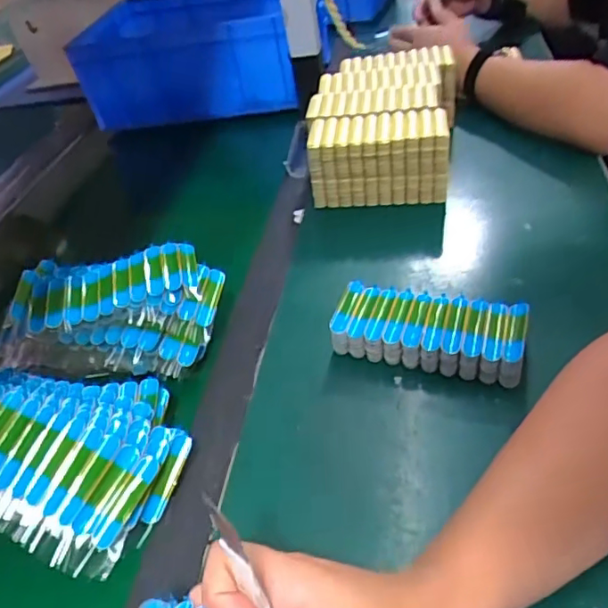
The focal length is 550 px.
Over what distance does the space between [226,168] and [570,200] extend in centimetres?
64.9

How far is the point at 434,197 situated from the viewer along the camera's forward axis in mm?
654

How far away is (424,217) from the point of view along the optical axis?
651 millimetres

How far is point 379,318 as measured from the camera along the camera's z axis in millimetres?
475

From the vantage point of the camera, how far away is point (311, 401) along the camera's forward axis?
46.2cm

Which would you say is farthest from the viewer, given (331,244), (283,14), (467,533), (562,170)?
(283,14)

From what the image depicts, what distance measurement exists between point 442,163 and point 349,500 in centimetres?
39.9

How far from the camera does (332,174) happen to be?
0.652 meters

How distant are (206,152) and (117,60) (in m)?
0.214

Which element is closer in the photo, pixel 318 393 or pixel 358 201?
pixel 318 393

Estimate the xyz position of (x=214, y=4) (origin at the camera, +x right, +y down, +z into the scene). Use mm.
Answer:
(-188, -627, 1163)

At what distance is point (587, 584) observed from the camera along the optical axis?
12.62 inches

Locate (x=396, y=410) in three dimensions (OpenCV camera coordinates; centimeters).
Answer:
(7.3, 8.4, 43.8)

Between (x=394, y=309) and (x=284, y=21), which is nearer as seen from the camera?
(x=394, y=309)

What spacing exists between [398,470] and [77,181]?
86.8 cm

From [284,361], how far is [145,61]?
2.132 ft

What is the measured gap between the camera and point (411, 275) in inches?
22.30

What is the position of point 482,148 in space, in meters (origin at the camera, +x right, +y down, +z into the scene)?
(0.249, -0.216, 0.772)

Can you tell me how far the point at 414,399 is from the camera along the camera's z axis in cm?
44.3

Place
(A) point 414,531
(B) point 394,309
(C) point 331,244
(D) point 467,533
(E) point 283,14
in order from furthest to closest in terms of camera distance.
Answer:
(E) point 283,14 > (C) point 331,244 > (B) point 394,309 > (A) point 414,531 > (D) point 467,533

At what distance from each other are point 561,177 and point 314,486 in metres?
0.497

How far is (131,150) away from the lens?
101.9 cm

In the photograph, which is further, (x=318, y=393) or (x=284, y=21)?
(x=284, y=21)
